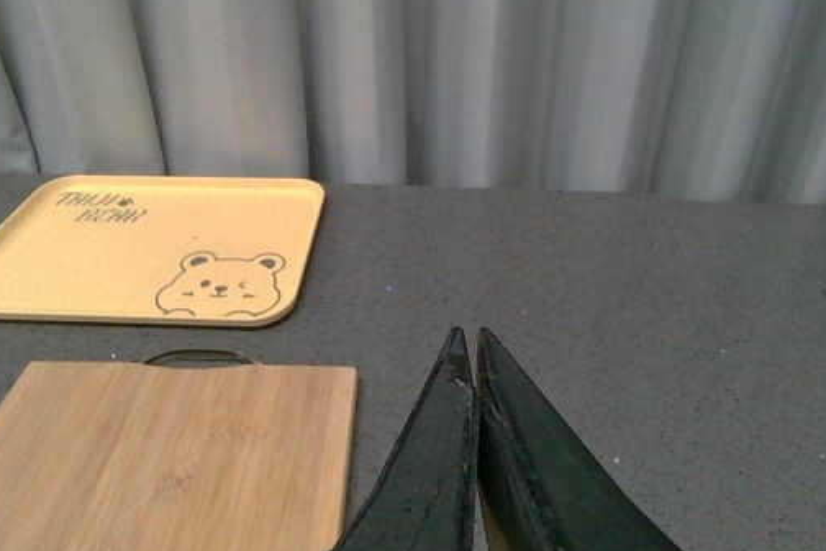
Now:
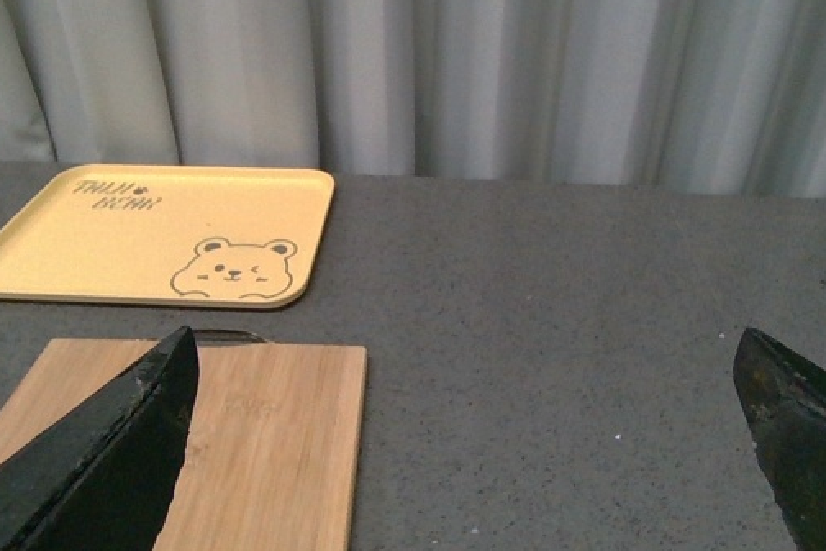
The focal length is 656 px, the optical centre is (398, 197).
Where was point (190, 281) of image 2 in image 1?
[175, 298]
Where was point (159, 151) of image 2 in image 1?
[145, 161]
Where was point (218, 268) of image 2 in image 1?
[204, 283]
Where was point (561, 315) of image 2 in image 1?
[557, 330]
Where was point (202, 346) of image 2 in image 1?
[186, 368]
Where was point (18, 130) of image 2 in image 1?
[0, 140]
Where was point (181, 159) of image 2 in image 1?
[167, 169]
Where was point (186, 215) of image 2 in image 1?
[171, 228]
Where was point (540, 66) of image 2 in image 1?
[533, 71]
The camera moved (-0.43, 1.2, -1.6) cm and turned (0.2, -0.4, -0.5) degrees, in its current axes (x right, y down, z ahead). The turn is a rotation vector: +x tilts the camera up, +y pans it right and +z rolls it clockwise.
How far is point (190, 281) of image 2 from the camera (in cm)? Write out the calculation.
In image 1: (175, 298)
Lens distortion: small
Corrected for the turn = (175, 298) rotated by (-0.2, 0.4, 0.5) degrees = (179, 298)
Parallax in y = 298 - 281 = 17 px
Pixels from centre = 298 - 197 = 101 px
Depth = (focal length * move down - pixels from centre * move ahead) / parallax = (656 * 1.2 - 101 * (-1.6)) / 17 = (787.2 - (-161.6)) / 17 = 948.8 / 17 = 55.8 cm
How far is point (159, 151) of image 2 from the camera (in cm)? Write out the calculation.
In image 1: (145, 161)
Lens distortion: small
Corrected for the turn = (145, 161) rotated by (-0.2, 0.4, 0.5) degrees = (151, 161)
Parallax in y = 161 - 151 = 10 px
Pixels from centre = 161 - 197 = -36 px
Depth = (focal length * move down - pixels from centre * move ahead) / parallax = (656 * 1.2 - (-36) * (-1.6)) / 10 = (787.2 - 57.6) / 10 = 729.6 / 10 = 73.0 cm
